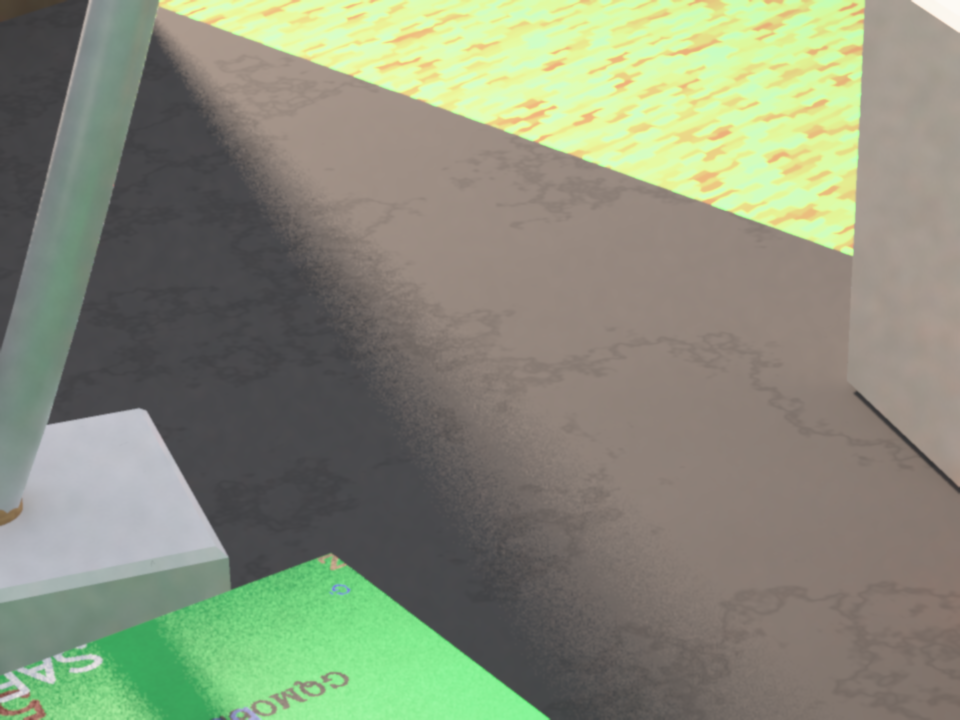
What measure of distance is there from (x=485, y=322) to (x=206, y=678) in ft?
0.756

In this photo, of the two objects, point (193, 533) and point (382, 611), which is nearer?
point (382, 611)

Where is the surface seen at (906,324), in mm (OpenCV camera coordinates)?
(98, -8, 646)

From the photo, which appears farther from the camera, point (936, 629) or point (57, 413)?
point (57, 413)

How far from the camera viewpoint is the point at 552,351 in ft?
2.305

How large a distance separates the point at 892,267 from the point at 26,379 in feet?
0.678

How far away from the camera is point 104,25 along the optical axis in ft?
1.742

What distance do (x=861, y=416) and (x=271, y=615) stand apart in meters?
0.199

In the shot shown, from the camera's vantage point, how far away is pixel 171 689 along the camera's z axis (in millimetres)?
500

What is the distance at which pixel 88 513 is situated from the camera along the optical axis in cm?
58.0

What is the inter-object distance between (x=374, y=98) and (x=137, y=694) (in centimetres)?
38.3

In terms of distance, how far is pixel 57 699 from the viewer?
1.633 ft

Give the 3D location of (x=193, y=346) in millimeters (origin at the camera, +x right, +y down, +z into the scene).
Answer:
(-72, -3, 709)

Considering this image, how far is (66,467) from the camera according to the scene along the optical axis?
0.598 m

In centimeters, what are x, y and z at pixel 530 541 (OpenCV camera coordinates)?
(1.1, 4.0, 62.1)

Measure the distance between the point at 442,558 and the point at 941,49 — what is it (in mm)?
154

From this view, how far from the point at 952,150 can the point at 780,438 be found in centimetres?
8.7

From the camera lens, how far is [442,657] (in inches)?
19.98

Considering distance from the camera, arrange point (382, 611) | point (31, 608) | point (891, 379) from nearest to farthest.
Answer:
point (382, 611) → point (31, 608) → point (891, 379)

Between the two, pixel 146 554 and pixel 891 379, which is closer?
pixel 146 554

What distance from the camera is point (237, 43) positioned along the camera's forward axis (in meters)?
0.899

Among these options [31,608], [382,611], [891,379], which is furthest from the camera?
[891,379]

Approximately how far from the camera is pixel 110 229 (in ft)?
2.536
